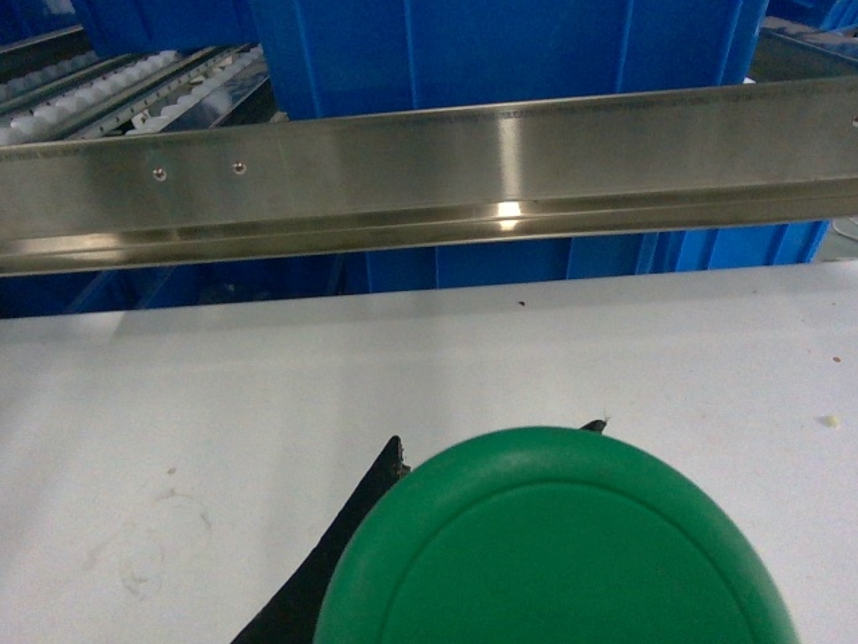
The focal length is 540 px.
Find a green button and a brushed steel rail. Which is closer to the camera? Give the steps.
Green button: at (557, 544), depth ≈ 7.3 cm
Brushed steel rail: at (429, 176), depth ≈ 36.4 cm
Compare the depths: 7.3 < 36.4
Closer to the camera: green button
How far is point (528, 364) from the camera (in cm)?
42.3
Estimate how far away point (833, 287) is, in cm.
45.9
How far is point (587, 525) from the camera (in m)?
0.074
